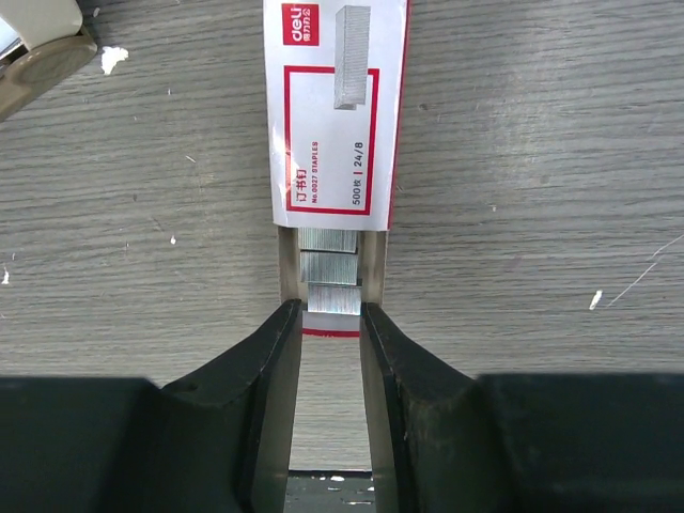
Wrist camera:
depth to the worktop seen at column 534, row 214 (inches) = 6
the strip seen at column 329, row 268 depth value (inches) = 6
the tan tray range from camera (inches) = 6
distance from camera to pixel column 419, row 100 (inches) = 5
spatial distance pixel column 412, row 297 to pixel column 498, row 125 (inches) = 3
